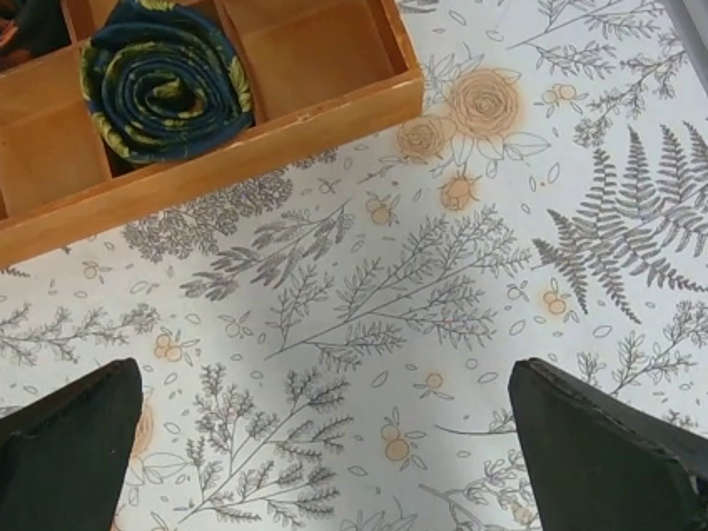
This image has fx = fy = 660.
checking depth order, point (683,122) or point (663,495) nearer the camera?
point (663,495)
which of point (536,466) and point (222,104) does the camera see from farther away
point (222,104)
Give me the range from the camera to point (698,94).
roughly 38.1 centimetres
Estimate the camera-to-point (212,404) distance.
roughly 36.2 centimetres
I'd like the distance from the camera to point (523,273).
roughly 36.6 centimetres
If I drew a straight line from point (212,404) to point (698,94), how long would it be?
roughly 32.7 centimetres
